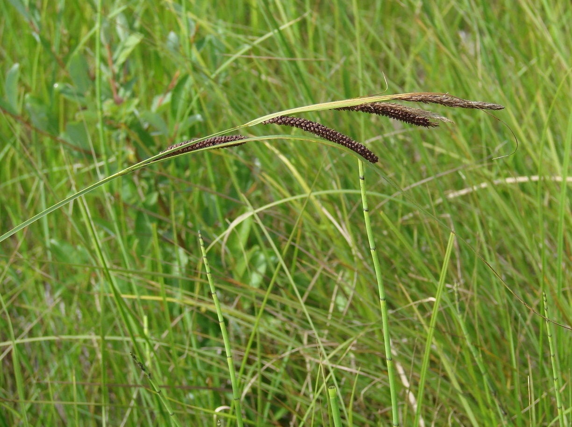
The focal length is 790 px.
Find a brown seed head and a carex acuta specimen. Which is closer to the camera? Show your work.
Brown seed head: pixel (448, 101), depth: about 33.9 cm
Carex acuta specimen: pixel (370, 109), depth: about 37.7 cm
Comparison: 33.9 < 37.7
Closer: brown seed head
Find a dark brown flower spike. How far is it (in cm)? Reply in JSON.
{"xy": [398, 112], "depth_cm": 35.9}
